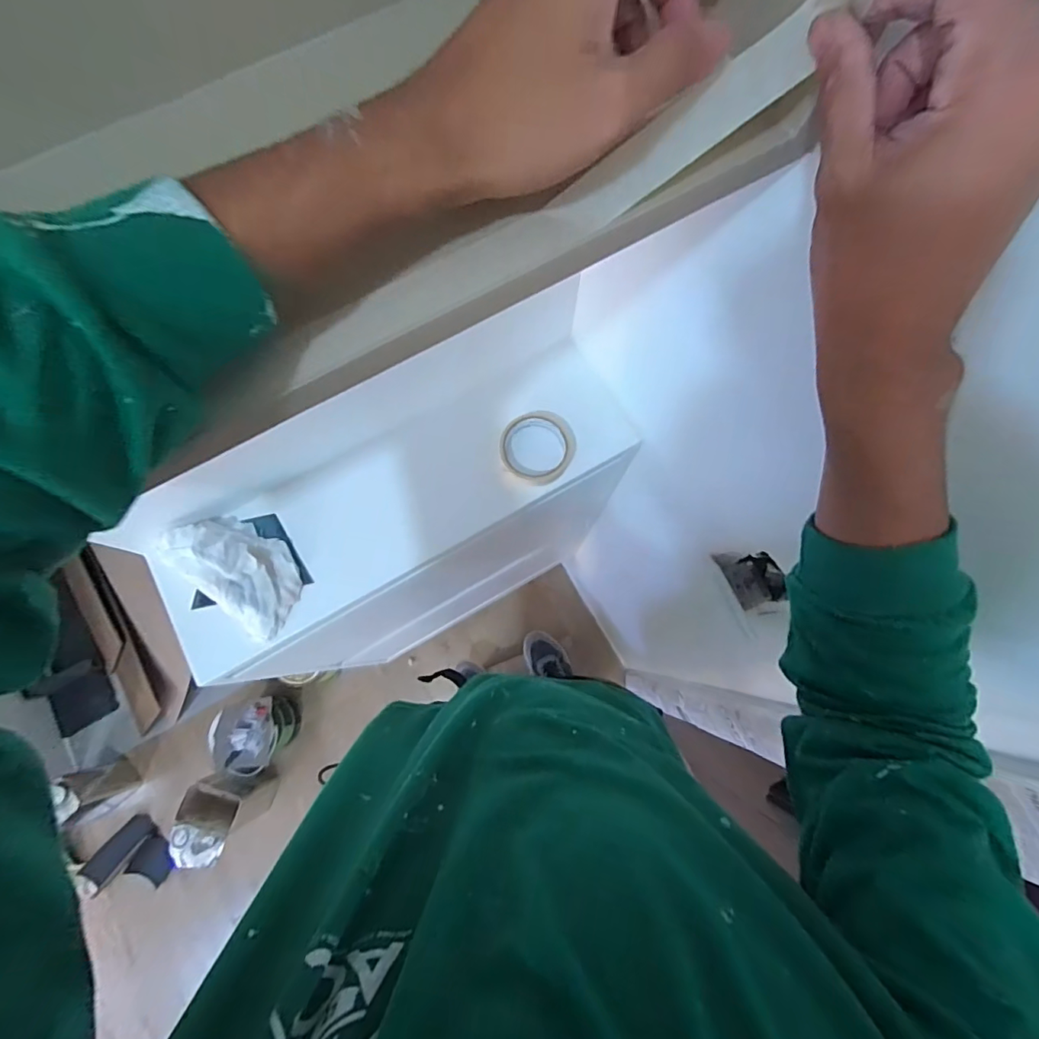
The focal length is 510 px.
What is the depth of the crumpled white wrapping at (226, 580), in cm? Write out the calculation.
Edges: (165, 533), (281, 630)
Physical size: about 18.1 cm
Size in pixels = sqrt((281 - 165)^2 + (630 - 533)^2) = 151 px
Distance = focal length * physical size / size in pixels = 510 * 18.1 / 151 = 61.1 cm
